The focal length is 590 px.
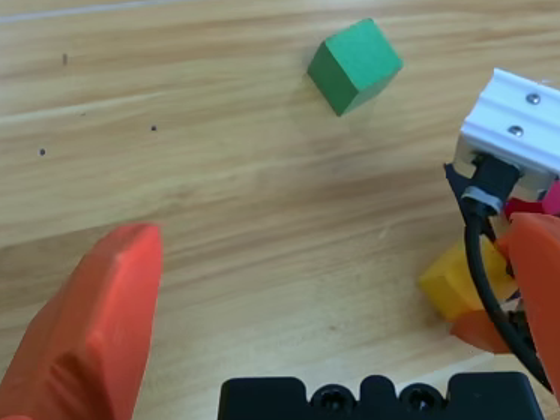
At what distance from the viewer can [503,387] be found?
0.080 m

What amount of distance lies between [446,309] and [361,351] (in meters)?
0.060

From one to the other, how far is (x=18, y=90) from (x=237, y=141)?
0.136m

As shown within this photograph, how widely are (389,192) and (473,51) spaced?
0.139 meters

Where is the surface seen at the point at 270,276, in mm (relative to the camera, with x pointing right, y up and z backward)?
(-5, -41, -365)

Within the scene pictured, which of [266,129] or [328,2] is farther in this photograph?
[328,2]

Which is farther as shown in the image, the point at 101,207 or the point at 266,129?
the point at 266,129

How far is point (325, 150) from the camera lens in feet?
1.298

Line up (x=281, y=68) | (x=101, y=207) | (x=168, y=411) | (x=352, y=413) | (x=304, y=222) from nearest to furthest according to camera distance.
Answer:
(x=352, y=413) < (x=168, y=411) < (x=101, y=207) < (x=304, y=222) < (x=281, y=68)

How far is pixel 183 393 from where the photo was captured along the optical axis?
13.26 inches

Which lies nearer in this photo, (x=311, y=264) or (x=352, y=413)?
(x=352, y=413)

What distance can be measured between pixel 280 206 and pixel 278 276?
45 millimetres

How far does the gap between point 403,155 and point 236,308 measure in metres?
0.156

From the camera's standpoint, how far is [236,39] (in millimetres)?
403

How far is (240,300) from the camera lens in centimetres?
35.7

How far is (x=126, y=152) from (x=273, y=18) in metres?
0.141

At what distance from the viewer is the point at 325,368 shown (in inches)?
14.09

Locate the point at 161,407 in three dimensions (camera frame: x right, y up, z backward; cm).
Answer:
(-6.6, -11.0, -33.2)

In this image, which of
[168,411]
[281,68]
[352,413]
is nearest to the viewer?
[352,413]

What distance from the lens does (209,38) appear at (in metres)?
0.399

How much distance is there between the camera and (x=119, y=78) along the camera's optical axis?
0.377 meters

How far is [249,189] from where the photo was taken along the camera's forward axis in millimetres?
377

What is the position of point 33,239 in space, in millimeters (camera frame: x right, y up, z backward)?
(-140, -17, -341)
